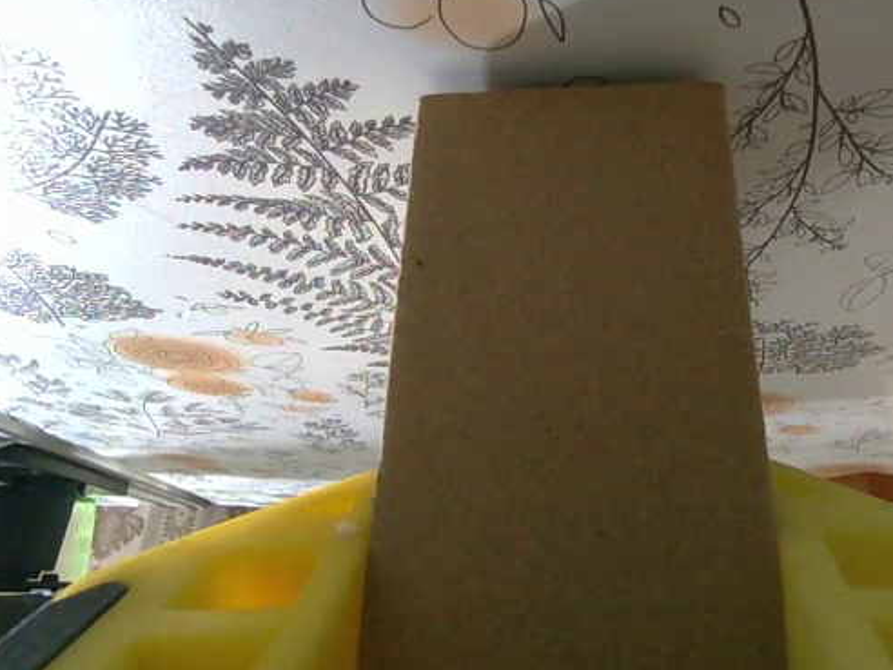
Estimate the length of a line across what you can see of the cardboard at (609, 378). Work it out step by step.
True size ≈ 3.9 cm
Endpoints: (391, 378), (755, 378)
Size in pixels = 755 - 391 = 364 px
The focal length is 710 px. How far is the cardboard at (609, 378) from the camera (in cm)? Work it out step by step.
Distance = focal length · true size / size in pixels = 710 · 3.9 / 364 = 7.6 cm
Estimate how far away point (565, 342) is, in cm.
7.7
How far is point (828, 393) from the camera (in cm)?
24.0
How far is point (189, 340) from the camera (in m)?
0.214
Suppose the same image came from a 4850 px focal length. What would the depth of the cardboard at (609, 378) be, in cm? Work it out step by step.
Distance = focal length · true size / size in pixels = 4850 · 3.9 / 364 = 52.0 cm
